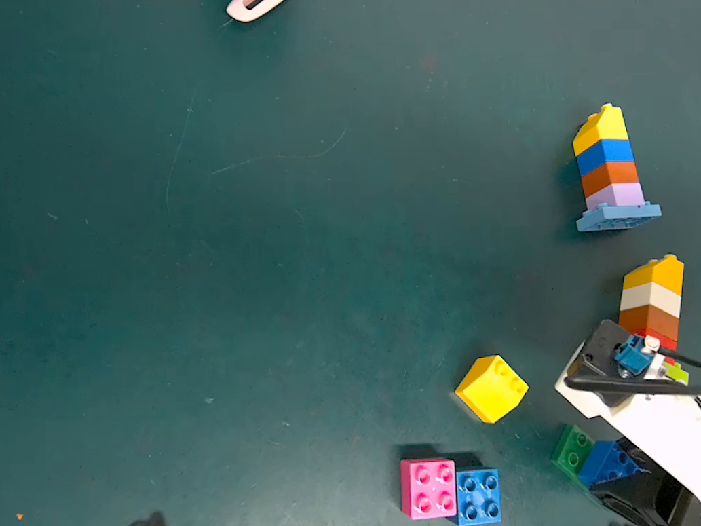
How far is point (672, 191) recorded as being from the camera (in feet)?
1.360

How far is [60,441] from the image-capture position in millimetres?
261

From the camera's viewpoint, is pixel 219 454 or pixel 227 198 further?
pixel 227 198

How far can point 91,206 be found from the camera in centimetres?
29.8

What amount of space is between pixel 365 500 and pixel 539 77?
36.2 cm

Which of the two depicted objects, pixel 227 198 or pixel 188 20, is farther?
pixel 188 20

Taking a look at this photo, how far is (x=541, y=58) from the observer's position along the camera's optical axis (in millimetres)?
416

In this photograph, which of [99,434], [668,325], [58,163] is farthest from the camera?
[668,325]

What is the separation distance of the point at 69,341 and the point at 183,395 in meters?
0.069

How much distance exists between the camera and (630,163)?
0.368 m

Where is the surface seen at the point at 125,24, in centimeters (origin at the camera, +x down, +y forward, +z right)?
(-15.0, 33.4, -15.0)

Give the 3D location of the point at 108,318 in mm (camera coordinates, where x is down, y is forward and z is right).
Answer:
(32, 283, -143)

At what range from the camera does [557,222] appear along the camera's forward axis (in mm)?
374

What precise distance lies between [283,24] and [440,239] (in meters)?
0.192

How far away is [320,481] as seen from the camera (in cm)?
28.3

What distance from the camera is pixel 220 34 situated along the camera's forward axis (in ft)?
1.140

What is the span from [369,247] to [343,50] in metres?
0.149

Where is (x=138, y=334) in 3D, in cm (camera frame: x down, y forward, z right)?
(4.1, 28.4, -12.6)

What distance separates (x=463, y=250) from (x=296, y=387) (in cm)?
15.8

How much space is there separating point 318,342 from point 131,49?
8.79 inches

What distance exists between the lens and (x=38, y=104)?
1.008 ft

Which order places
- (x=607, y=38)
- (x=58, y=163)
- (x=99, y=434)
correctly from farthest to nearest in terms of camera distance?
(x=607, y=38) > (x=58, y=163) > (x=99, y=434)
